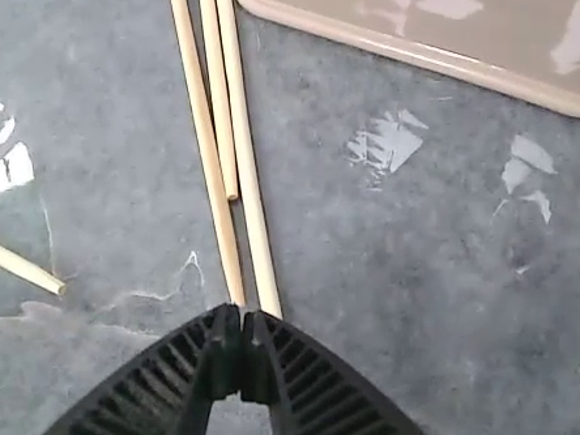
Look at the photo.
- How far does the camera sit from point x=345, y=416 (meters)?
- around 0.096 m
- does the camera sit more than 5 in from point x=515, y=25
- yes
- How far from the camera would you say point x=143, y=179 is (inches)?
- around 8.1 in
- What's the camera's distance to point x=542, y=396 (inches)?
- around 6.4 in
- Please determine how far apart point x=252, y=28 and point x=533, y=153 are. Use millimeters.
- around 109 mm
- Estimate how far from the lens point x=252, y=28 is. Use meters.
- around 0.220 m
